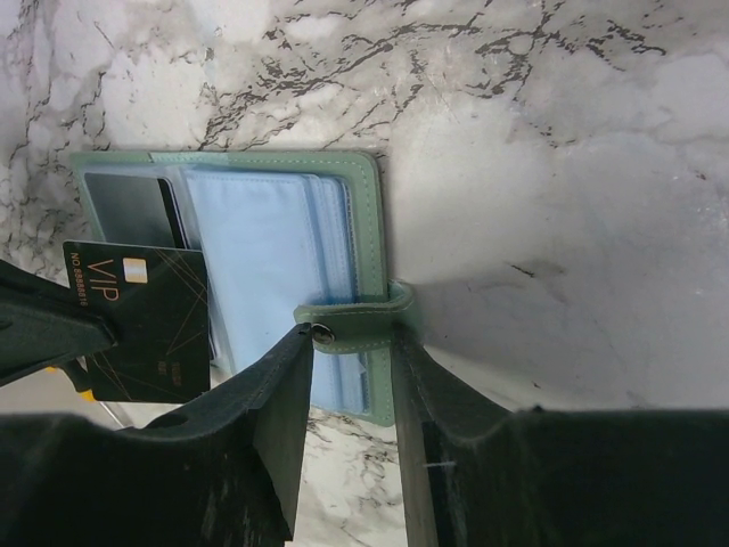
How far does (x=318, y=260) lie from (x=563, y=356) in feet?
0.264

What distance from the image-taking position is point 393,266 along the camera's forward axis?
14.5 cm

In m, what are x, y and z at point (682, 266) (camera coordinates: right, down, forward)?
(0.074, -0.002, 0.103)

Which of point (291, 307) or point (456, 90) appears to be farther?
point (291, 307)

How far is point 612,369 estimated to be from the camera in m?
0.122

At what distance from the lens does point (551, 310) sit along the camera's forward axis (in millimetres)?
124

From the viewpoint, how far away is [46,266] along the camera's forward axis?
278 millimetres

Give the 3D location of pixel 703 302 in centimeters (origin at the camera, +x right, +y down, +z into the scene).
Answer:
(7.9, 0.6, 10.5)

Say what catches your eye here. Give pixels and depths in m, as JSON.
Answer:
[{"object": "black card", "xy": [142, 325], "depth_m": 0.192}]

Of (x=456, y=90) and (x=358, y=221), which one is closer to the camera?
(x=456, y=90)

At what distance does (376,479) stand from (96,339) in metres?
0.133

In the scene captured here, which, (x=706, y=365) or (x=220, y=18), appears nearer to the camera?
(x=706, y=365)

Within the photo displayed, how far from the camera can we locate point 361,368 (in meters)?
0.163

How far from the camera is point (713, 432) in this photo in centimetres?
3.2

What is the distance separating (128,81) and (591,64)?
6.48 inches

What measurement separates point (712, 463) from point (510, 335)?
105 millimetres

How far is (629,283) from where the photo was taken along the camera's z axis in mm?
111

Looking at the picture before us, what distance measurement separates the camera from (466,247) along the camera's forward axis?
130 mm
